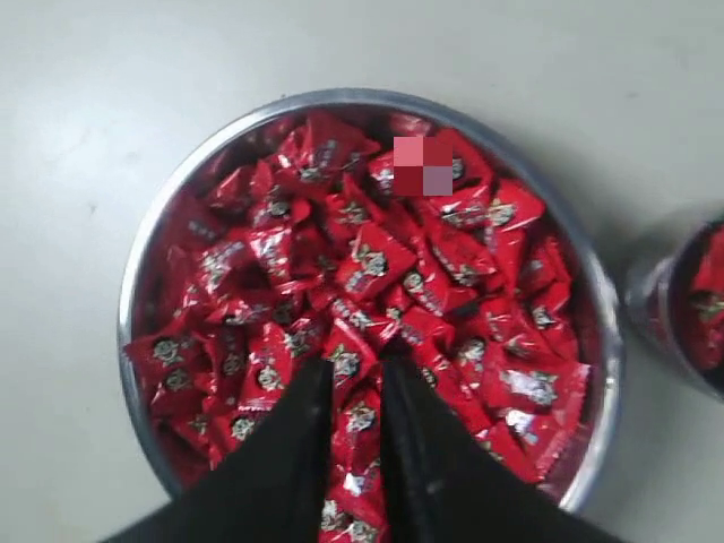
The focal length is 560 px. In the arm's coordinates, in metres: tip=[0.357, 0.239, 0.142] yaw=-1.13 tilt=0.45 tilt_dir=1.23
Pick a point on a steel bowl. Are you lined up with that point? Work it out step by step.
Steel bowl: at (569, 483)
Spot straight below the gripper: (455, 305)
Offset right in the image ≈ 0.050 m
Offset up in the image ≈ -0.067 m
Image right, in the arm's axes = (cos(yaw), sin(yaw)) = (cos(-1.13), sin(-1.13)) = (0.427, -0.904)
Image up, in the arm's axes = (-sin(yaw), cos(yaw)) = (0.904, 0.427)
Move = offset right · image right + offset up · image up = 0.050 · (0.427, -0.904) + (-0.067) · (0.904, 0.427) = (-0.039, -0.074) m
Target = tip + move = (0.357, 0.239) + (-0.039, -0.074) = (0.318, 0.165) m
Distance to move = √((-0.039)² + (-0.074)²) = 0.084 m
Lined up (within 0.02 m)? 0.084 ≥ 0.02, so no
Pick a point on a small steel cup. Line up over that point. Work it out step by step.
Small steel cup: at (668, 253)
Spot straight below the gripper: (455, 305)
Offset right in the image ≈ 0.076 m
Offset up in the image ≈ 0.029 m
Image right, in the arm's axes = (cos(yaw), sin(yaw)) = (cos(-1.13), sin(-1.13)) = (0.427, -0.904)
Image up, in the arm's axes = (-sin(yaw), cos(yaw)) = (0.904, 0.427)
Move = offset right · image right + offset up · image up = 0.076 · (0.427, -0.904) + 0.029 · (0.904, 0.427) = (0.059, -0.056) m
Target = tip + move = (0.357, 0.239) + (0.059, -0.056) = (0.416, 0.183) m
Distance to move = √(0.059² + (-0.056)²) = 0.081 m
Lined up already (within 0.02 m)? 0.081 ≥ 0.02, so no
